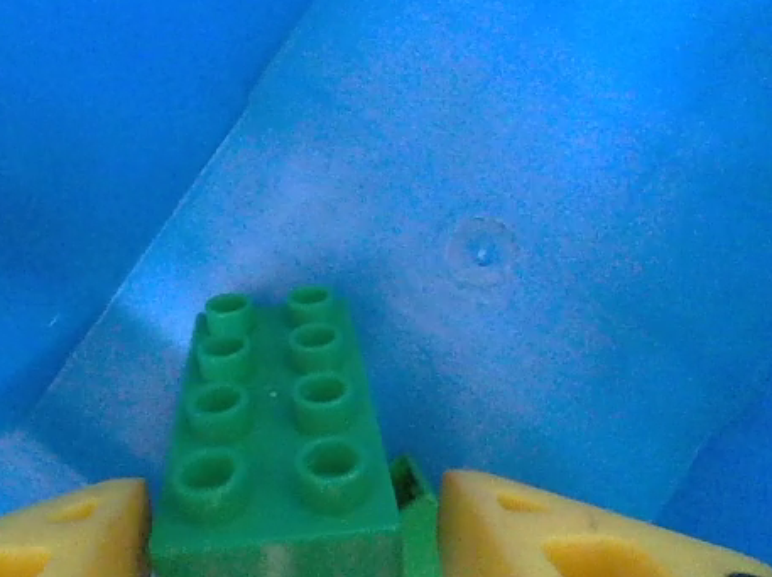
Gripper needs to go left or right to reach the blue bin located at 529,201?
right
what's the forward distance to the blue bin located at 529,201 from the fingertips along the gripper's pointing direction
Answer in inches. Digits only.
2.7
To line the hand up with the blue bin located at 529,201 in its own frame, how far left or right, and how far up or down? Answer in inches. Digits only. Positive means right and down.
[2.1, -0.8]
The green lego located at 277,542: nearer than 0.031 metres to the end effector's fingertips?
yes
